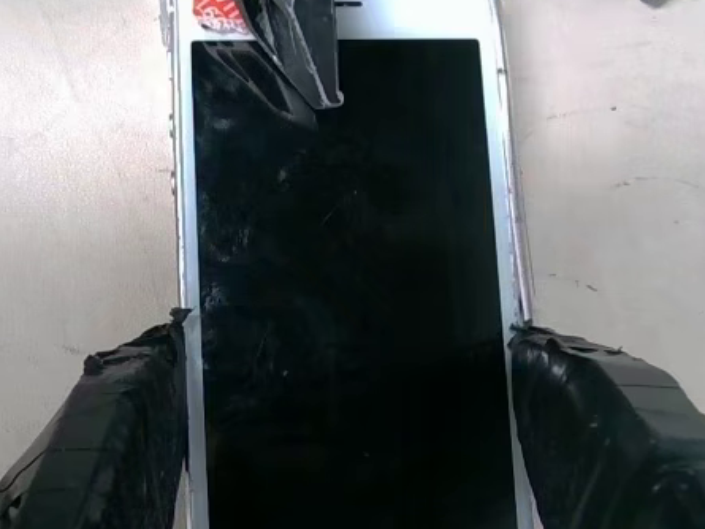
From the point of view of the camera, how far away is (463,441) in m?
0.098

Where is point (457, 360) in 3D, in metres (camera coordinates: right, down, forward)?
(0.016, 0.015, 0.101)

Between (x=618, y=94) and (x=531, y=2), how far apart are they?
23mm

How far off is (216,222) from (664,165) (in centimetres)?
8.1

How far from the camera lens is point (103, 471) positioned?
0.060 m

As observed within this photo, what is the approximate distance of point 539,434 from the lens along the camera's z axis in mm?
91

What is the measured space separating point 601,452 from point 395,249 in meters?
0.044

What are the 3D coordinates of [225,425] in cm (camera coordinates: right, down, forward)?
(-2.0, 2.5, 9.4)

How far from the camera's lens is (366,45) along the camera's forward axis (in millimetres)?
108

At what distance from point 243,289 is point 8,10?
0.065m

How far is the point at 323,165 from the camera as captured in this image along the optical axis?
0.103m

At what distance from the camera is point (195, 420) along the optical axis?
9.4 centimetres

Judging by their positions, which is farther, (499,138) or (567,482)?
(499,138)

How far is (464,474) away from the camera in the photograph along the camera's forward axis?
0.317 ft

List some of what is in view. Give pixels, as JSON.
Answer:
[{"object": "clear case", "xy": [509, 133]}]

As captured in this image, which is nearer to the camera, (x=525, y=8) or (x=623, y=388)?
(x=623, y=388)

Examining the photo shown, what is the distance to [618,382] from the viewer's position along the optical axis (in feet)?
0.245
